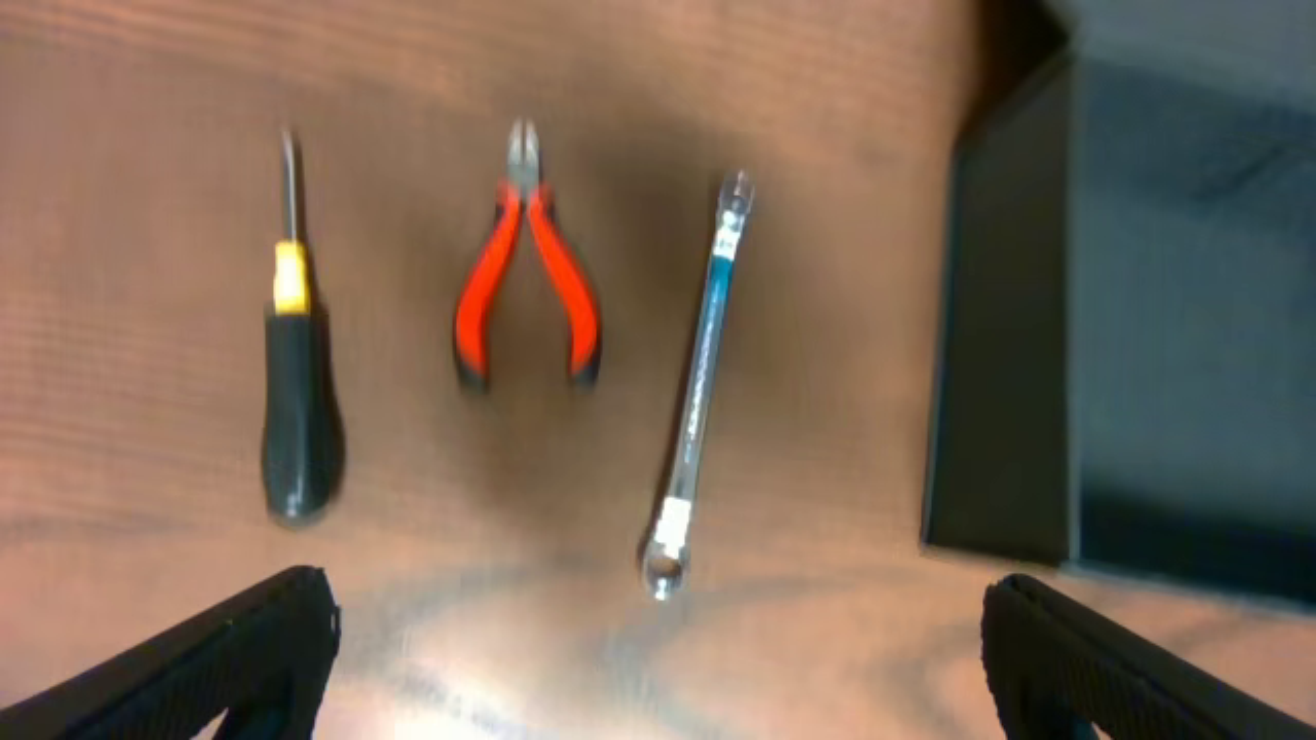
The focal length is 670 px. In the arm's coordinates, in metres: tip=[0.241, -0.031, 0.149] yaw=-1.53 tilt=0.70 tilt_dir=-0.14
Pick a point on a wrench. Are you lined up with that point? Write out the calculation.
Wrench: pixel (665, 556)
Spot straight below the gripper: (595, 558)
Gap right in the image ≈ 0.025 m
Gap up in the image ≈ 0.001 m
Image right, in the arm's axes = (cos(yaw), sin(yaw)) = (cos(-1.53), sin(-1.53)) = (0.041, -0.999)
Image up, in the arm's axes = (-sin(yaw), cos(yaw)) = (0.999, 0.041)
Move = gap right × image right + gap up × image up = 0.025 × (0.041, -0.999) + 0.001 × (0.999, 0.041) = (0.002, -0.025) m
New position = tip + move = (0.241, -0.031) + (0.002, -0.025) = (0.243, -0.056) m
Length of the move = √(0.002² + (-0.025)²) = 0.025 m
Lined up (within 0.02 m)? 0.025 ≥ 0.02, so no
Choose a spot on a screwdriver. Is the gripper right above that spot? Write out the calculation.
Screwdriver: pixel (303, 428)
Spot straight below the gripper: (595, 558)
Gap right in the image ≈ -0.102 m
Gap up in the image ≈ 0.042 m
Image right, in the arm's axes = (cos(yaw), sin(yaw)) = (cos(-1.53), sin(-1.53)) = (0.041, -0.999)
Image up, in the arm's axes = (-sin(yaw), cos(yaw)) = (0.999, 0.041)
Move = gap right × image right + gap up × image up = -0.102 × (0.041, -0.999) + 0.042 × (0.999, 0.041) = (0.038, 0.104) m
New position = tip + move = (0.241, -0.031) + (0.038, 0.104) = (0.279, 0.073) m
Length of the move = √(0.038² + 0.104²) = 0.111 m
Lined up (within 0.02 m)? 0.111 ≥ 0.02, so no
